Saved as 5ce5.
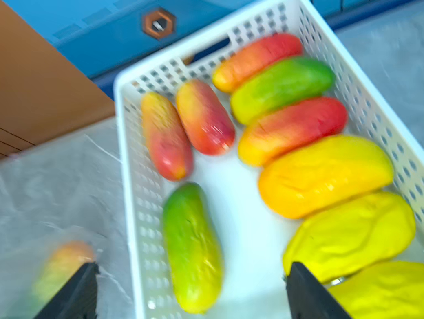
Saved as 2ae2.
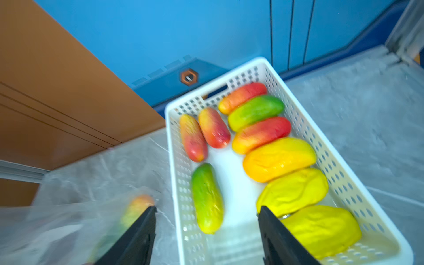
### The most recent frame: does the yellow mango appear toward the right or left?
Right

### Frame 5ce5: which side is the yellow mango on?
Right

